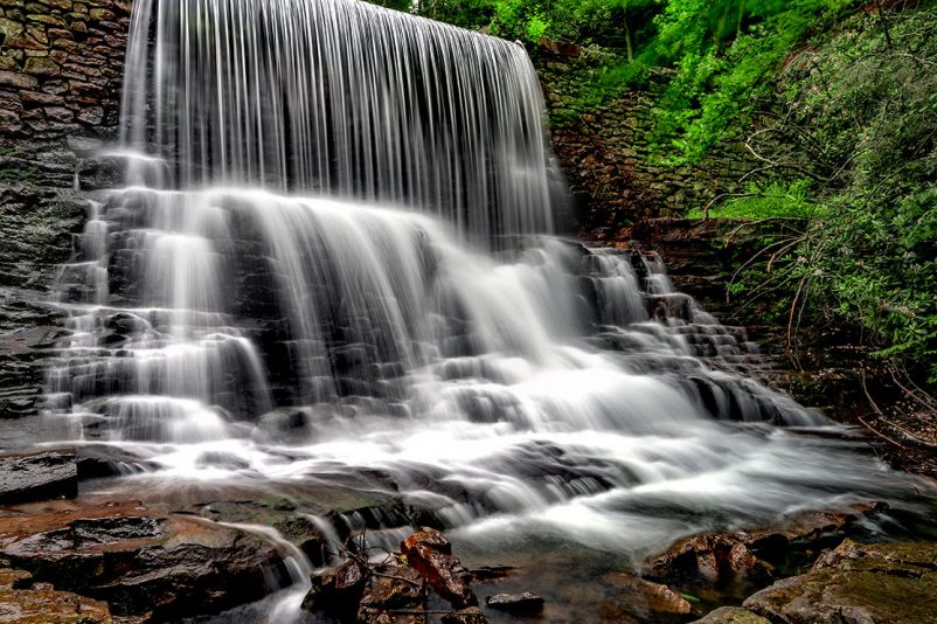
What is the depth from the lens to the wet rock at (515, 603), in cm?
210.0
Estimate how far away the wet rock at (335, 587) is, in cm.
203.1
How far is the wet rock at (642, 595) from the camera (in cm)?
221.5
